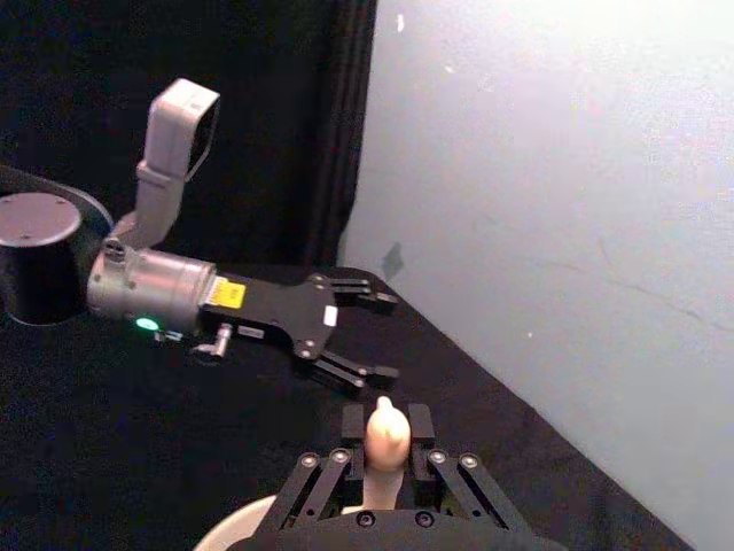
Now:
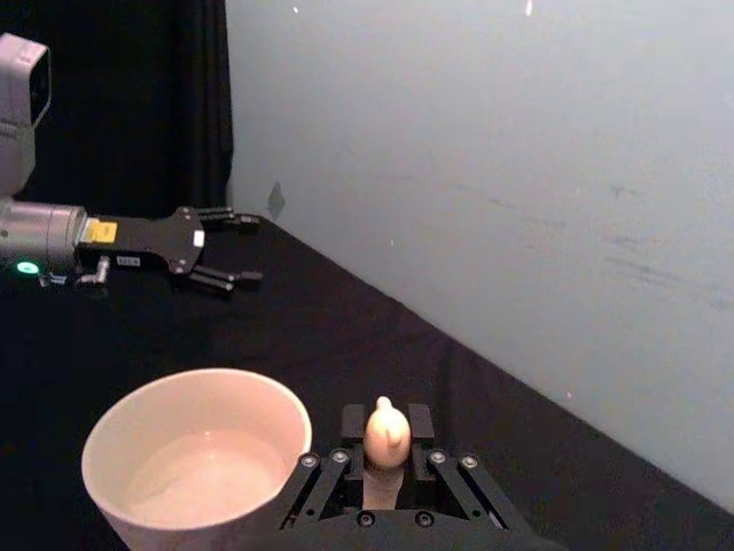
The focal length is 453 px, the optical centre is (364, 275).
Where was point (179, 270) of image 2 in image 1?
[305, 353]
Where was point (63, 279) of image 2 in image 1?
[178, 336]
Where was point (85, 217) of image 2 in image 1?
[213, 275]
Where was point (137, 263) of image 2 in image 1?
[259, 335]
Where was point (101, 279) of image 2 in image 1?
[220, 351]
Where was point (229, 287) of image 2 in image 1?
[360, 383]
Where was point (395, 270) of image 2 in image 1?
[530, 367]
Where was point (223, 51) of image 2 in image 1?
[361, 104]
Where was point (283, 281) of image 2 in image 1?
[397, 358]
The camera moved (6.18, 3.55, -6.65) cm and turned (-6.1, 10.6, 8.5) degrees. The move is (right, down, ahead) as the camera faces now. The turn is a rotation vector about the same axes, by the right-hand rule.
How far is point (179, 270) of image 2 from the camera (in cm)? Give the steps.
In image 1: (305, 353)
Lens distortion: small
With the camera's turn undone = (305, 353) rotated by (6.1, -10.6, -8.5) degrees = (227, 321)
Parallax in y = 321 − 270 = 51 px
Pixels from centre = 321 − 275 = 46 px
Depth = (focal length × move down − pixels from centre × move ahead) / parallax = (453 × 3.55 − 46 × (-6.65)) / 51 = (1608.15 − (-305.9)) / 51 = 1914.05 / 51 = 37.5 cm
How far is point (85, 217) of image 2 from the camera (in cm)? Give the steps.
In image 1: (213, 275)
Lens distortion: small
With the camera's turn undone = (213, 275) rotated by (6.1, -10.6, -8.5) degrees = (110, 256)
Parallax in y = 256 − 217 = 39 px
Pixels from centre = 256 − 275 = -19 px
Depth = (focal length × move down − pixels from centre × move ahead) / parallax = (453 × 3.55 − (-19) × (-6.65)) / 39 = (1608.15 − 126.35) / 39 = 1481.8 / 39 = 38.0 cm
